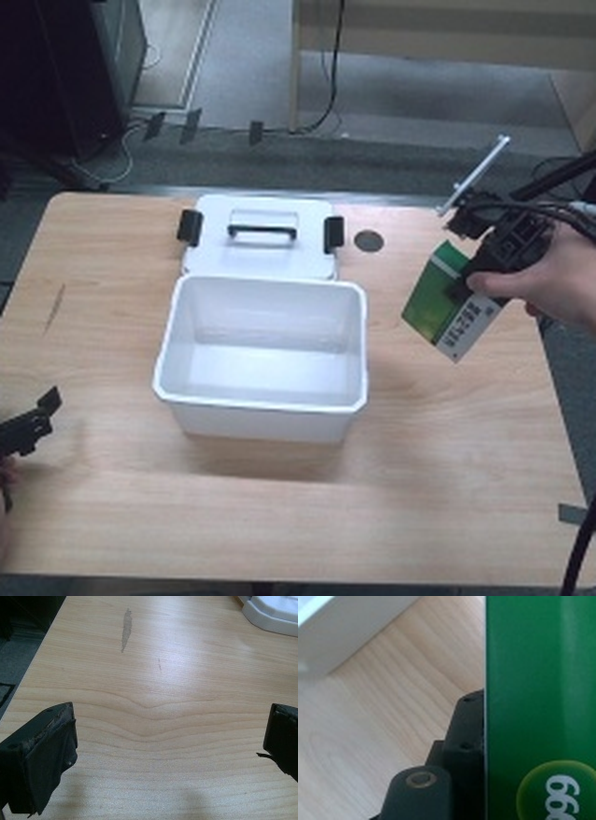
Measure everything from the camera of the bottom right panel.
Query: Who's farther from the camera here, the surface at x=409, y=717 or the surface at x=544, y=617?
A) the surface at x=409, y=717
B) the surface at x=544, y=617
Result: A
Query: Who's farther from the camera here, the surface at x=405, y=669 or the surface at x=561, y=615?
A) the surface at x=561, y=615
B) the surface at x=405, y=669
Result: B
Query: Who's farther from the camera here, the surface at x=574, y=603 or the surface at x=346, y=664?
A) the surface at x=346, y=664
B) the surface at x=574, y=603
Result: A
Query: Who's farther from the camera here, the surface at x=324, y=603 or the green carton at x=561, y=702?
A) the surface at x=324, y=603
B) the green carton at x=561, y=702
Result: A
Query: need distance the green carton at x=561, y=702 to the surface at x=324, y=603
A) 14.1 centimeters
B) 23.5 centimeters
C) 39.3 centimeters
D) 8.4 centimeters
Result: A
Query: What's the straight distance from the surface at x=561, y=615 over to the surface at x=409, y=717?
A) 84.6 centimeters
B) 25.2 centimeters
C) 46.1 centimeters
D) 155.1 centimeters
Result: B
